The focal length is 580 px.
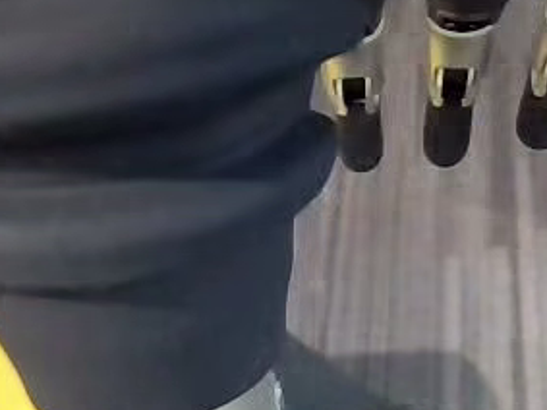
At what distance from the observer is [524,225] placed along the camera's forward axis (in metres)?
0.709

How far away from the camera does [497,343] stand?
2.115ft

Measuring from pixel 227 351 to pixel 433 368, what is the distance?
669 millimetres

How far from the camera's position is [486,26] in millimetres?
128

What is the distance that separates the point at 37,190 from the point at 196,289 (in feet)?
0.053

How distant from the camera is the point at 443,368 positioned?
26.23 inches

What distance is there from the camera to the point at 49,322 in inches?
2.30

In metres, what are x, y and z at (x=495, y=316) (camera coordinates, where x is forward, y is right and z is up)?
(0.666, 0.268, -0.133)

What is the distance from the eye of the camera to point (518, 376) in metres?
0.609

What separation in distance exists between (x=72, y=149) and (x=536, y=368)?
65.9 centimetres

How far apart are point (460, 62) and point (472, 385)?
577mm

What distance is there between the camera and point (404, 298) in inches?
29.74

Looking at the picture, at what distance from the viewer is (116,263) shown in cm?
5.3

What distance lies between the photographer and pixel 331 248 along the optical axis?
89.5 cm

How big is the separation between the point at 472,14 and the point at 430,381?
2.055 feet

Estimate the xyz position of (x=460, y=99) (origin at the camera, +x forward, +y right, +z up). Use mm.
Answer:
(163, 53, 30)

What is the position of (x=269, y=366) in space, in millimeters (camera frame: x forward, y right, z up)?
(69, 0, -19)
